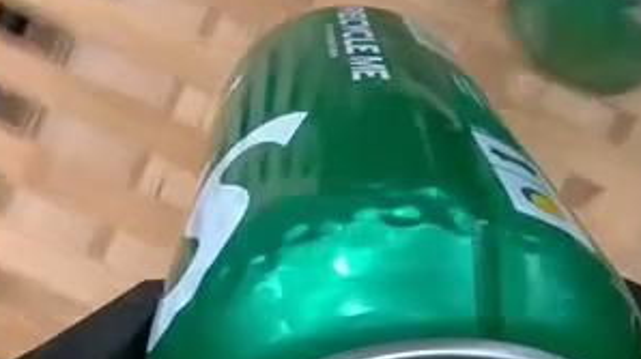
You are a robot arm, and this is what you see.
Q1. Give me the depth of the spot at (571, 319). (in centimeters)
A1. 7cm

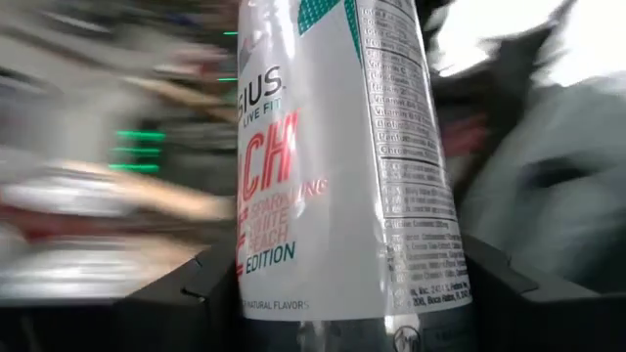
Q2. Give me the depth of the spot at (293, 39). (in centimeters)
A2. 7cm

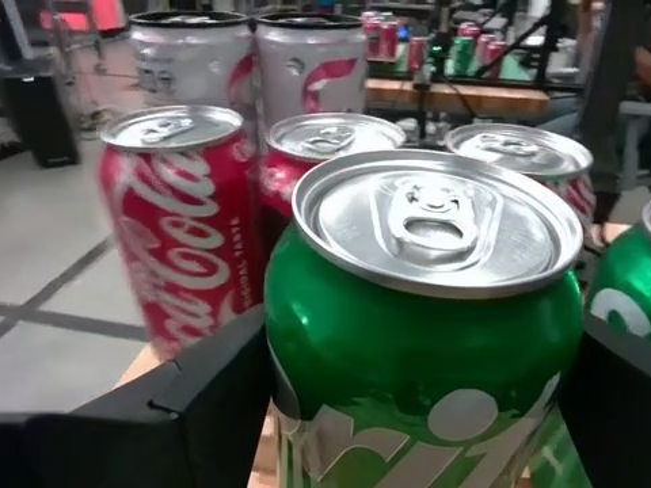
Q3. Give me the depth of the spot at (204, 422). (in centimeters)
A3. 7cm

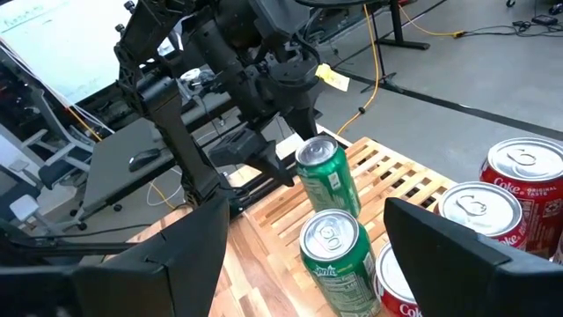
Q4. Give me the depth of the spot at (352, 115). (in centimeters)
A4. 247cm

